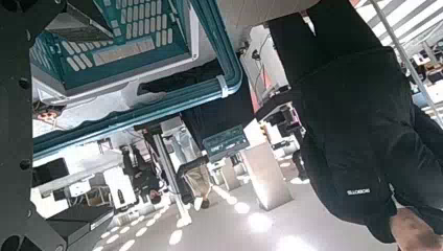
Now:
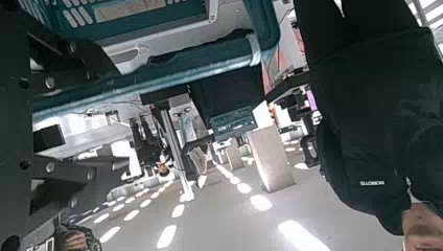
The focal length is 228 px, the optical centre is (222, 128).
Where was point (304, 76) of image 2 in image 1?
[287, 95]
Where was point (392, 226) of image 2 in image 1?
[381, 234]
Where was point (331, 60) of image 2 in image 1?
[310, 78]
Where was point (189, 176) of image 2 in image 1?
[185, 199]
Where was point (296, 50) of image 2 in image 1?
[279, 69]
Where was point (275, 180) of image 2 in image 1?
[272, 197]
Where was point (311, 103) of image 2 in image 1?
[299, 118]
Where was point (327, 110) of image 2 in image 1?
[311, 125]
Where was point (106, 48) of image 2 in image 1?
[103, 87]
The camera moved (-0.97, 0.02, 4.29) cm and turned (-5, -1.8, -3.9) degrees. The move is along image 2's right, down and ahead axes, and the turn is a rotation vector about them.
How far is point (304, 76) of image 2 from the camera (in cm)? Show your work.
Same point in image 1: (287, 95)
Lens distortion: small
With the camera's turn undone = (287, 95) rotated by (5, 1.8, 3.9) degrees = (299, 79)
Shift in x = 299 - 304 = -5 px, too small to triangulate
Estimated depth ~ 177.5 cm
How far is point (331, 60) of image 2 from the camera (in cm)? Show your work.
Same point in image 1: (310, 78)
Lens distortion: small
With the camera's turn undone = (310, 78) rotated by (5, 1.8, 3.9) degrees = (324, 63)
Shift in x = 324 - 331 = -7 px, too small to triangulate
Estimated depth ~ 84.7 cm
